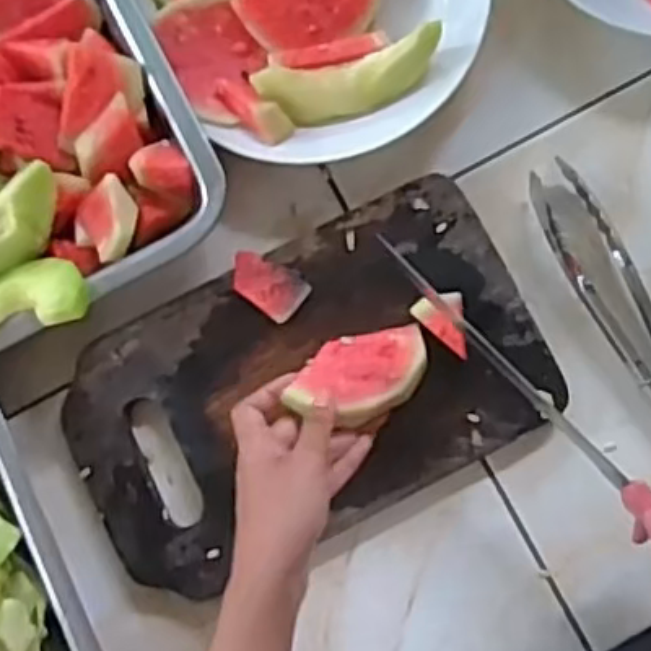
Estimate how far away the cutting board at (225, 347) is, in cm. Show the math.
Edge pixels: (90, 498), (513, 277)
True size ~ 28.8 cm
Size in the image = sqrt((513 - 90)**2 + (498 - 277)**2) = 477 px
Focal length ~ 930 px
Distance = focal length * true size / size in the image = 930 * 28.8 / 477 = 56.2 cm
